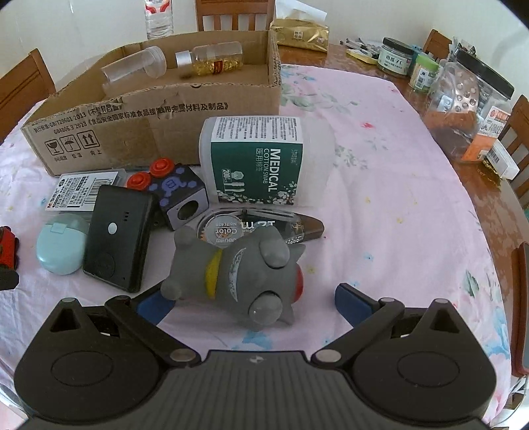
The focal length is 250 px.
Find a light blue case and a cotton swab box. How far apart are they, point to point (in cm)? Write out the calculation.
Light blue case: at (59, 244), depth: about 14.0 cm
Cotton swab box: at (261, 165), depth: about 14.5 cm
Difference across the image: about 15.8 cm
Depth difference = 14.5 - 14.0 = 0.5 cm
Straight-line distance = sqrt(difference across the image^2 + depth difference^2) = sqrt(15.8^2 + 0.5^2) = 15.8 cm
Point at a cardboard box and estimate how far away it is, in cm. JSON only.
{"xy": [148, 115], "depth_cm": 15.6}
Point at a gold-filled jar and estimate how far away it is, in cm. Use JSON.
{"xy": [211, 59], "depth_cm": 27.0}
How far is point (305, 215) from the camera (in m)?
0.17
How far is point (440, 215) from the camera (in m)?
0.19
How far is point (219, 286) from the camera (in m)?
0.10
